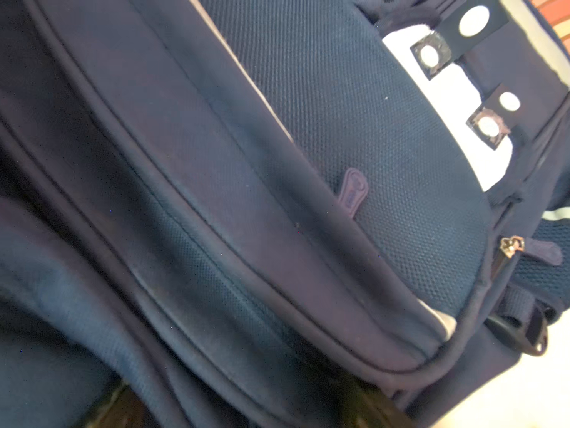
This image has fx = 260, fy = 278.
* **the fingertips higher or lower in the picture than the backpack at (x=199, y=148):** lower
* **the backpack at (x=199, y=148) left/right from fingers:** 16 millimeters to the left
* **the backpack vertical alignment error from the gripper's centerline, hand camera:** 73 millimeters up
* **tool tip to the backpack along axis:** 20 millimeters
